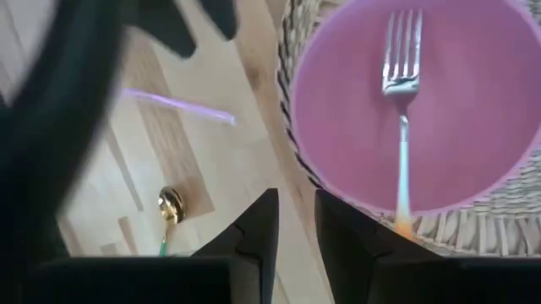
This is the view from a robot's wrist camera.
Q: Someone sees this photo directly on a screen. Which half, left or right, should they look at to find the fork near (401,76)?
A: Right.
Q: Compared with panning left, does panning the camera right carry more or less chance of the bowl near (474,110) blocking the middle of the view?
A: More.
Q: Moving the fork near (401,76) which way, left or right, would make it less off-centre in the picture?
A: Left.
